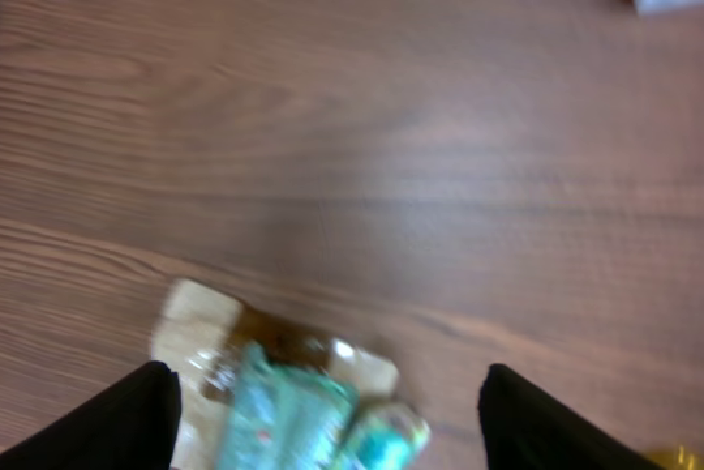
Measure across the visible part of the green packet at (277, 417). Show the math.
Physical size: about 6.7 cm
Edge pixels: (232, 405), (341, 435)
Apparent size = sqrt((341 - 232)^2 + (435 - 405)^2) = 113 px
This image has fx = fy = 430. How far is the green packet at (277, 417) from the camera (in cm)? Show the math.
Depth = focal length * physical size / apparent size = 430 * 6.7 / 113 = 25.5 cm
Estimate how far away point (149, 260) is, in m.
0.29
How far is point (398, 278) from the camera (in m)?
0.28
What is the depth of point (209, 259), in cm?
28.3
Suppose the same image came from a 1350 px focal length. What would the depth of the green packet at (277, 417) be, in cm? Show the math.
Depth = focal length * physical size / apparent size = 1350 * 6.7 / 113 = 80.0 cm
